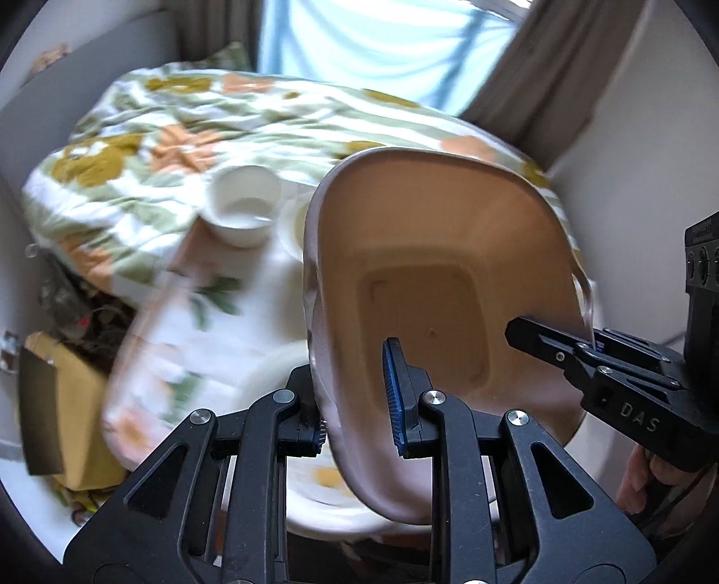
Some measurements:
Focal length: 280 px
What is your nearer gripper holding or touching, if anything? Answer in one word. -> Container
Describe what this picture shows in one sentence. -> Your black gripper holds a tan container above a floral tray with white dishes, with a flower-patterned bed and a bright window behind.
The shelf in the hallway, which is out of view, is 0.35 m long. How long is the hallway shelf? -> The hallway shelf is 0.35 m long.
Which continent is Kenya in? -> Kenya is in Africa.
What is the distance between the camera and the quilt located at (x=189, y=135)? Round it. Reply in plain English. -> The quilt located at (x=189, y=135) sits about 67 cm away.
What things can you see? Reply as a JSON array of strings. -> ["tan container", "floral tray", "white cup or bowl", "bed with floral bedding", "window", "curtains", "black grippers", "hand"]
